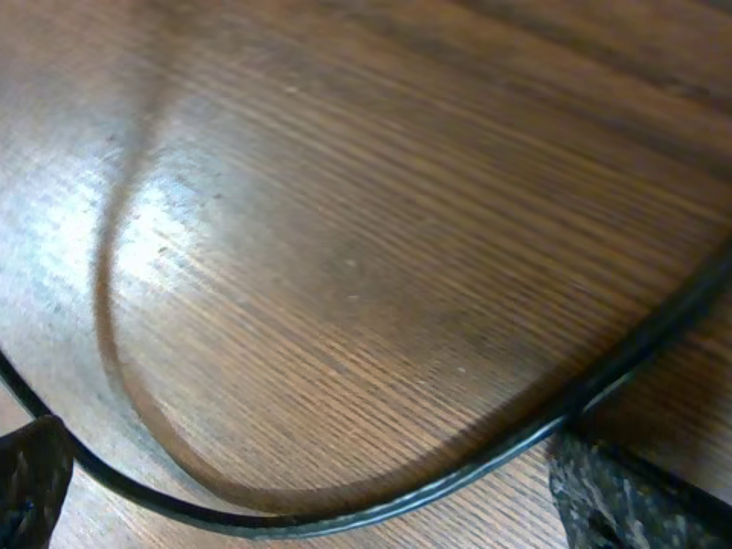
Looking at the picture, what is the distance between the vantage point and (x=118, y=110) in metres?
0.127

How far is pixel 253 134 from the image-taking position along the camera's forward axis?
0.114m

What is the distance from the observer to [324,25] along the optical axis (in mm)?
102

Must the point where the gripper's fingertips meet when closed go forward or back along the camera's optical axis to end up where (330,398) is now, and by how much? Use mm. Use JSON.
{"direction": "forward", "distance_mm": 28}

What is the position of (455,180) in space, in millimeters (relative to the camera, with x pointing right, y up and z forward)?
(17, 18, 99)

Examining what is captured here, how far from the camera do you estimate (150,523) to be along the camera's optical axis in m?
0.162

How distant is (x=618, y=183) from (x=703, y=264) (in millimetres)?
19

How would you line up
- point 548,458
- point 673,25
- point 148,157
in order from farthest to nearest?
point 148,157 → point 548,458 → point 673,25

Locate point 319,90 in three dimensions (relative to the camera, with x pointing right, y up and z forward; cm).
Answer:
(-1.0, 3.9, 10.5)

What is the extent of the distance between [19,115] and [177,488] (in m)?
0.128

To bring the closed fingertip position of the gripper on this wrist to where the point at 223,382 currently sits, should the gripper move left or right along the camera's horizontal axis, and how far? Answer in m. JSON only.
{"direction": "left", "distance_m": 0.030}

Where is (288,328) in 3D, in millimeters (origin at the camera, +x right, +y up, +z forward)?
(-19, -13, 122)

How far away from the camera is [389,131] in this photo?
0.334 ft

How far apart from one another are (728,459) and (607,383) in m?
0.022

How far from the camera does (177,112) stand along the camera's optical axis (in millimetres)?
120

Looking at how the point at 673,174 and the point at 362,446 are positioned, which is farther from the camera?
the point at 362,446

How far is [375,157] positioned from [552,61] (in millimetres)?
36

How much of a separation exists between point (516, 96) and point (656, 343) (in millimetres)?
50

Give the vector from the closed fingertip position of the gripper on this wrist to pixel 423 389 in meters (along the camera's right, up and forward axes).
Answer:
(0.023, 0.009, 0.018)

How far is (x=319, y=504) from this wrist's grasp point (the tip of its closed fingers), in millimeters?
45

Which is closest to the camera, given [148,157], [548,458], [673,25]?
[673,25]

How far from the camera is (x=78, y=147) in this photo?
0.136 meters

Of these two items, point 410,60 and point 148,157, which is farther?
point 148,157

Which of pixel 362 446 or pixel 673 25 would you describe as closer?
pixel 673 25

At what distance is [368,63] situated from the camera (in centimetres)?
10.0

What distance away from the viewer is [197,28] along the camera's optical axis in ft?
0.370

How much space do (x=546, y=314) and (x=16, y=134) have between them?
0.528ft
